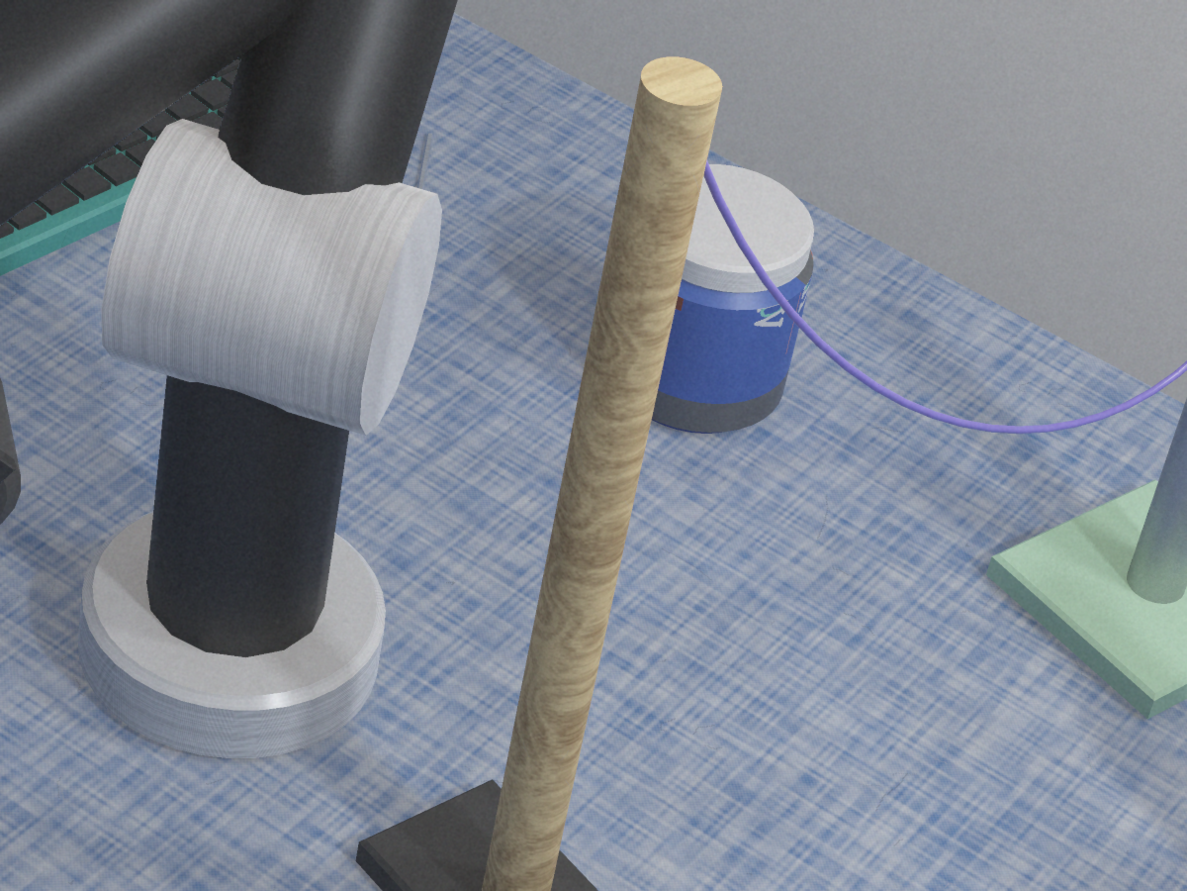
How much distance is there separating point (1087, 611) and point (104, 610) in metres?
0.422

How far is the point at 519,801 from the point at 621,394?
19.9cm

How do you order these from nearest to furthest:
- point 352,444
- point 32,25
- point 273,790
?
point 32,25, point 273,790, point 352,444

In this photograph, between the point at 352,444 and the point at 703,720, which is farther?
the point at 352,444

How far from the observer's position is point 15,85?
1266mm

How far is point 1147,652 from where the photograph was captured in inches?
60.67

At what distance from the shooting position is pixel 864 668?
1529 mm

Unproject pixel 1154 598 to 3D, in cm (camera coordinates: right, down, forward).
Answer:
(24.2, 6.6, 156.4)

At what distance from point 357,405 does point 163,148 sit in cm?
11.8

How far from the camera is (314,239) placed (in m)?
1.305

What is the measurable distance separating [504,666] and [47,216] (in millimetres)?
327

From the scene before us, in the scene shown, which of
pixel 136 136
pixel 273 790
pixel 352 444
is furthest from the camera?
pixel 136 136

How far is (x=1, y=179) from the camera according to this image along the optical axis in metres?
1.271

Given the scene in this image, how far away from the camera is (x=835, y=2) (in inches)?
80.14

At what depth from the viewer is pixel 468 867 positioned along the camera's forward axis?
1390mm

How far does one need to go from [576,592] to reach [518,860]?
5.44 inches

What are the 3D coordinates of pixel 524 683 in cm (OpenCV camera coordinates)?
(-2.5, 8.5, 130.1)

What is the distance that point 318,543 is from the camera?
1.410m

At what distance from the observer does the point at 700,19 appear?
2.099 m

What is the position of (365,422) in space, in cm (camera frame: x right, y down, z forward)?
(-8.4, -0.9, 133.6)

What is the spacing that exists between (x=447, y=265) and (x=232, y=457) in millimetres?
348

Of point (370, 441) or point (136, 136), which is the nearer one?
point (370, 441)

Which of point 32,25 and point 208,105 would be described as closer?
point 32,25
